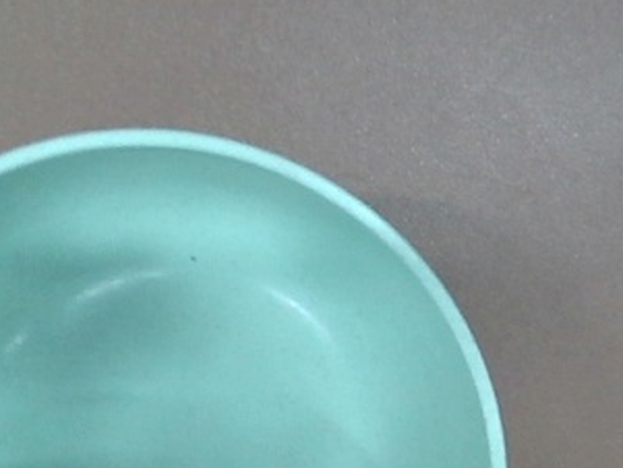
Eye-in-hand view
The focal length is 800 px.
1. In this picture, how far from the camera is the green bowl @ (135, 421), in cm? Leave out the unit.
18.9
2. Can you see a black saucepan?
No.
3. Quick one: depth of the spot at (123, 367), in cm? Leave out the unit.
18.9
